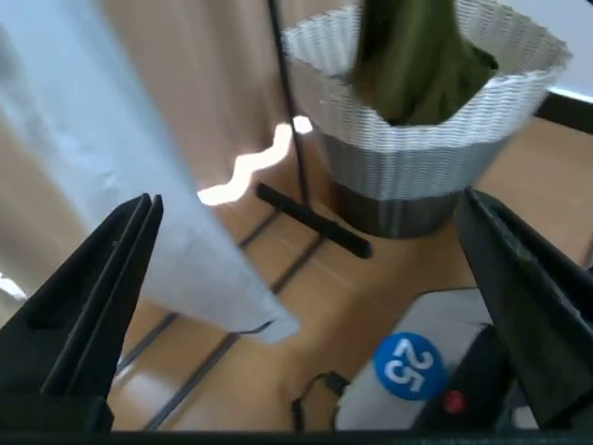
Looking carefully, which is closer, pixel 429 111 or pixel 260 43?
pixel 429 111

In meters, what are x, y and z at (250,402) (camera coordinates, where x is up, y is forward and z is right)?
(-0.358, 0.788, -0.094)

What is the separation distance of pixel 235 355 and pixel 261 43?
74.8cm

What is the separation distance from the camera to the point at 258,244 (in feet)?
3.360

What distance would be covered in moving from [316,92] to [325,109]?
0.036 meters

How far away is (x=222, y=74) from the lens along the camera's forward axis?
95.3cm

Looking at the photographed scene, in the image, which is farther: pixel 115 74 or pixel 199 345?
pixel 199 345

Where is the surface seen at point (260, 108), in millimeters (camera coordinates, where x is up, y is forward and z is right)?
(316, 1099, -104)

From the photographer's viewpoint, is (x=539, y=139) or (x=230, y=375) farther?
(x=539, y=139)

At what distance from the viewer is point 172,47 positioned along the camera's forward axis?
2.697 feet

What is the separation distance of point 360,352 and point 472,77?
0.556 metres

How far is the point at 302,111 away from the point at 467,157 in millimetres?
340

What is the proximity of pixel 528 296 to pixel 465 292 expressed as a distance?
571 millimetres

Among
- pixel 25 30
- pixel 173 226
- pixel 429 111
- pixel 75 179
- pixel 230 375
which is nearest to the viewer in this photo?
pixel 25 30

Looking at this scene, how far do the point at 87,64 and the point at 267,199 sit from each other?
0.850 metres

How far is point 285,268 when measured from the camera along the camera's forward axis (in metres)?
0.977

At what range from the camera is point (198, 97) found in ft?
3.055

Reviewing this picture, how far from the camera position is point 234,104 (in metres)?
1.027

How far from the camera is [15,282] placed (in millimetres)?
789

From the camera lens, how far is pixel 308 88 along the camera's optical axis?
2.516 feet

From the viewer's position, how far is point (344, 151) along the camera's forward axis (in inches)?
32.36

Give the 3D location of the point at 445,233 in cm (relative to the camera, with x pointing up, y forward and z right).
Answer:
(-2.6, 100.0, 36.2)

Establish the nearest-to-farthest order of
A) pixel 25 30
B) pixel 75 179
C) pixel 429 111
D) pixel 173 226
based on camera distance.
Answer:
pixel 25 30
pixel 75 179
pixel 173 226
pixel 429 111
